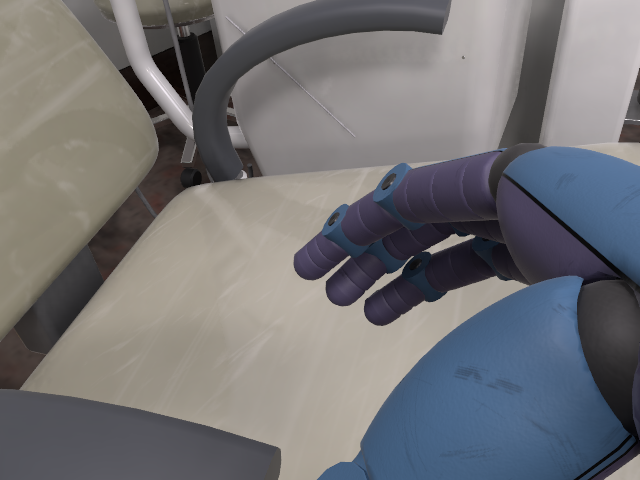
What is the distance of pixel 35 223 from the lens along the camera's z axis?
594mm

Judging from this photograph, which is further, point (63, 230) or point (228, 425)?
point (63, 230)

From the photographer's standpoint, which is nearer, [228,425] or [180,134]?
[228,425]

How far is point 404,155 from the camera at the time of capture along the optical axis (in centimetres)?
84.4

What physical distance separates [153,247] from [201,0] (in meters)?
0.744

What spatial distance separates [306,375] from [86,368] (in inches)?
8.45

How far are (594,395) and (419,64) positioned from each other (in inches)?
28.15

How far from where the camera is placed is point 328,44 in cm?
78.5

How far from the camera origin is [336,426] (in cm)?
40.0

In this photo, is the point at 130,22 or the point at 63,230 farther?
the point at 130,22

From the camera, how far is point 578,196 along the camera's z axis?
10.0cm

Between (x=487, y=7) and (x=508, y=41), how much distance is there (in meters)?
0.105

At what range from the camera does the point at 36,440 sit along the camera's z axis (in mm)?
244

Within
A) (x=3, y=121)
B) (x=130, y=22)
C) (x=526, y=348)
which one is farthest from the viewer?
(x=130, y=22)

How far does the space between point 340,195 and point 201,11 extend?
0.778 m

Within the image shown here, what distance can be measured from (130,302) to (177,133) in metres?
1.135

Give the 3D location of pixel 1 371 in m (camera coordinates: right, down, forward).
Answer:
(-0.567, 0.234, 1.046)

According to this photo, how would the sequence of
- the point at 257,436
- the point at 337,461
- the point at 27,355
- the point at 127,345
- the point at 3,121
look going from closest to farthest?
the point at 337,461, the point at 257,436, the point at 127,345, the point at 3,121, the point at 27,355

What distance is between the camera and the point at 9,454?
0.242 m

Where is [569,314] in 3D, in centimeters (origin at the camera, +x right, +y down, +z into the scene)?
(3.5, 1.0, 8.2)

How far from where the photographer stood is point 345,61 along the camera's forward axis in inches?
31.08

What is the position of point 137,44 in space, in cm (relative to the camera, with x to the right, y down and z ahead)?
(-29.0, -31.1, 93.4)

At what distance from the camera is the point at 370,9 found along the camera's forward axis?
0.590 metres
